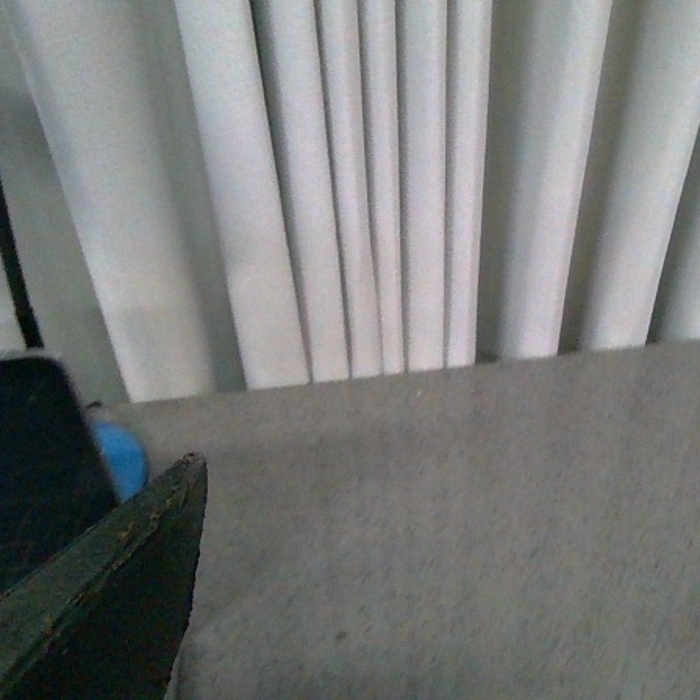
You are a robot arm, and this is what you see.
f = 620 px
How far are you from the black stem? Measure from the fingertips. Report lengths in centimetres. Answer in a sentence.
Answer: That's about 39.4 cm.
